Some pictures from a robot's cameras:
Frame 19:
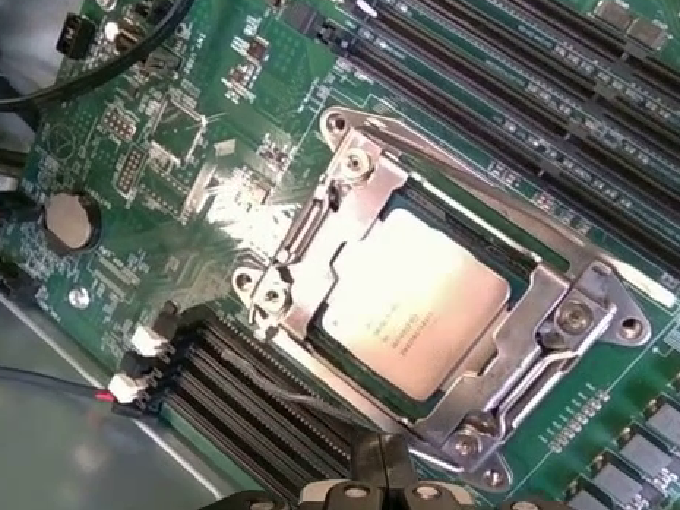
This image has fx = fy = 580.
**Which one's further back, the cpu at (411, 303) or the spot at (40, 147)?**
Comparing how far the cpu at (411, 303) and the spot at (40, 147) are from the camera, the farther is the spot at (40, 147).

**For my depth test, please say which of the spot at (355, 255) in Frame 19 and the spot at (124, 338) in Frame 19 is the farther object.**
For the spot at (355, 255) in Frame 19 versus the spot at (124, 338) in Frame 19, the deeper object is the spot at (124, 338) in Frame 19.

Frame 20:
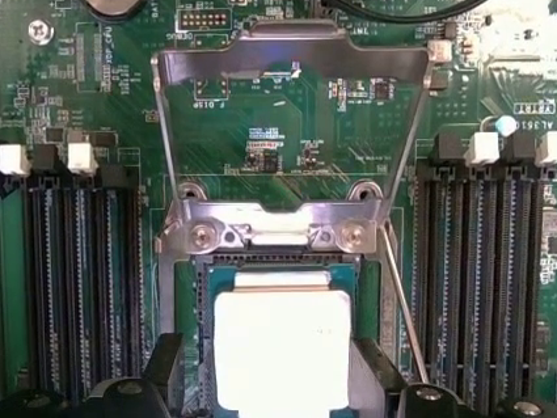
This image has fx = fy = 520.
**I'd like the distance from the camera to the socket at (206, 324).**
The camera sees the socket at (206, 324) at a depth of 6.4 in.

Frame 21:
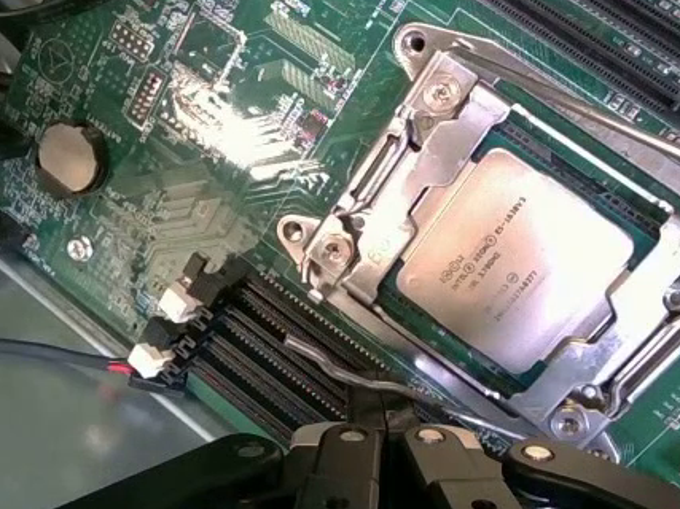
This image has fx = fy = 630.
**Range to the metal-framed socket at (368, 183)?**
Measured from the camera, the metal-framed socket at (368, 183) is 5.9 in away.

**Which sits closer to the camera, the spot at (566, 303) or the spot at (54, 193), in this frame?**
Weighing the spot at (566, 303) against the spot at (54, 193) for camera distance, the nearer is the spot at (566, 303).

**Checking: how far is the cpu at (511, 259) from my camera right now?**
The scene depth at the cpu at (511, 259) is 5.6 in.

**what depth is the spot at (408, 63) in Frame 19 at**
The estimated depth of the spot at (408, 63) in Frame 19 from the camera is 6.0 in.

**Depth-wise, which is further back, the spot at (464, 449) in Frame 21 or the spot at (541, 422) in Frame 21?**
Of the spot at (464, 449) in Frame 21 and the spot at (541, 422) in Frame 21, the one with the larger depth is the spot at (541, 422) in Frame 21.

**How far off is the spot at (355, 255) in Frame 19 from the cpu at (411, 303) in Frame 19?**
The spot at (355, 255) in Frame 19 lies at a distance from the cpu at (411, 303) in Frame 19 of about 0.8 in.

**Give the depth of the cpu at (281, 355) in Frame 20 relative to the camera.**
From the look of it, the cpu at (281, 355) in Frame 20 is 6.3 in from the camera.

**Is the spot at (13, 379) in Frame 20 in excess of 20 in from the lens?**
no

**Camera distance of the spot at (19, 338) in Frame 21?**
Along the camera's viewing axis, the spot at (19, 338) in Frame 21 is 6.8 in out.

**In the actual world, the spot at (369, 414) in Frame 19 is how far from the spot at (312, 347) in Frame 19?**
Taking depth into account, the spot at (369, 414) in Frame 19 and the spot at (312, 347) in Frame 19 are 1.0 in apart.

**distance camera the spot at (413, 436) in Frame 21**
The z-distance from the camera to the spot at (413, 436) in Frame 21 is 4.6 in.

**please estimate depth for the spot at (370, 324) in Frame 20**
Seen from the camera, the spot at (370, 324) in Frame 20 lies at a depth of 6.6 in.

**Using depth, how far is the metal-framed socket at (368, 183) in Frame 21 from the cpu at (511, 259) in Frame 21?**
The distance from the metal-framed socket at (368, 183) in Frame 21 to the cpu at (511, 259) in Frame 21 is 1.5 in.

